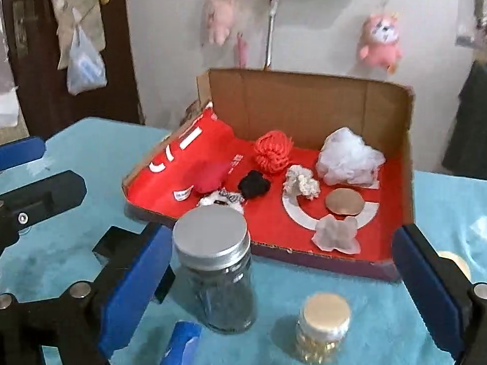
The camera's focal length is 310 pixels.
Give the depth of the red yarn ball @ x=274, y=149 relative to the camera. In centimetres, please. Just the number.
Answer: 46.6
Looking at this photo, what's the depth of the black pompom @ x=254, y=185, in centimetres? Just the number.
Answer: 41.8
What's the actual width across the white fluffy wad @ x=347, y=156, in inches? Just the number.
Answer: 3.6
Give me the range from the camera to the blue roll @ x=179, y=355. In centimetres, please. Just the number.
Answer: 21.5
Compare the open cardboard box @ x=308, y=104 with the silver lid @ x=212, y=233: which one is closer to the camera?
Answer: silver lid
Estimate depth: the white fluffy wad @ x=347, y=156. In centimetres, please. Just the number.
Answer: 43.1
